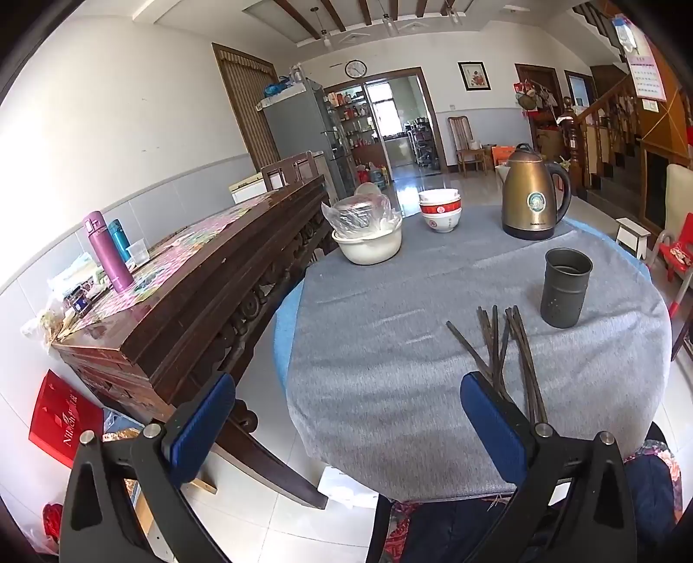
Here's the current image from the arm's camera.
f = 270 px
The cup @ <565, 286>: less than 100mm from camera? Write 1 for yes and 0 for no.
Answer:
0
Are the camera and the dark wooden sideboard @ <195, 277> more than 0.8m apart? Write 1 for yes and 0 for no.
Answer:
0
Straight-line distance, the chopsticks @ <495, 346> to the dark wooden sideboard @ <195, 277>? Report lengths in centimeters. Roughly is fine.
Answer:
About 47cm.
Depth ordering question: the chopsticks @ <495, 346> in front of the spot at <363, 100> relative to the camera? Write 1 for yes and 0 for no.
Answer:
1
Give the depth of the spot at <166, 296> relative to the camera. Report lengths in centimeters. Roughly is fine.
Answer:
The depth is 32cm.
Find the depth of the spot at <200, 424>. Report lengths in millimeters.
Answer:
76mm from the camera.
